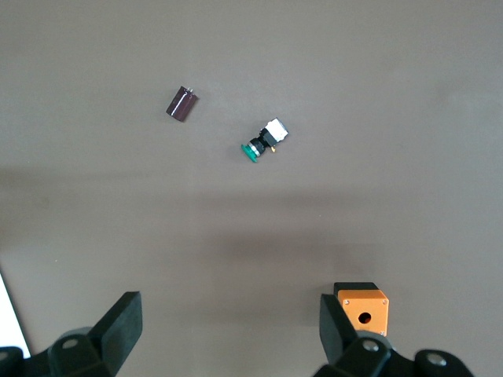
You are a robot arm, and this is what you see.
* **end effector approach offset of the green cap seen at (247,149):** 35.9 centimeters
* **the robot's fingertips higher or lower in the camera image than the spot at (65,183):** lower
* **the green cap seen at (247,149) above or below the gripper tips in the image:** above
